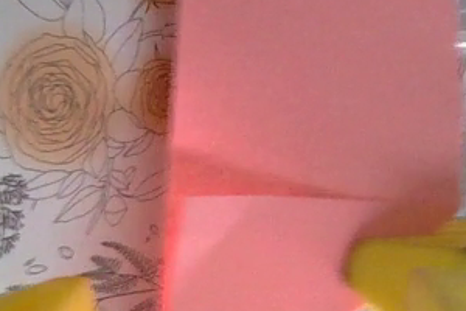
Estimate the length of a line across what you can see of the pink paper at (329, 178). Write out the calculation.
True span ≈ 9.4 cm
Opposite edges: (171, 170), (456, 186)
Apparent span = √((456 - 171)² + (186 - 170)²) = 285 px
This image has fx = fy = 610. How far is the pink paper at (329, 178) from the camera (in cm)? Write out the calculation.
Distance from the camera = focal length × true span / apparent span = 610 × 9.4 / 285 = 20.1 cm
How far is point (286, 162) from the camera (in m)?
0.189
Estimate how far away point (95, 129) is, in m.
0.191
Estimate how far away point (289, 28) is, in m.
0.197
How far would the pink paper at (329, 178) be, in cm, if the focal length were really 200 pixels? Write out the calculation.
Distance from the camera = focal length × true span / apparent span = 200 × 9.4 / 285 = 6.6 cm
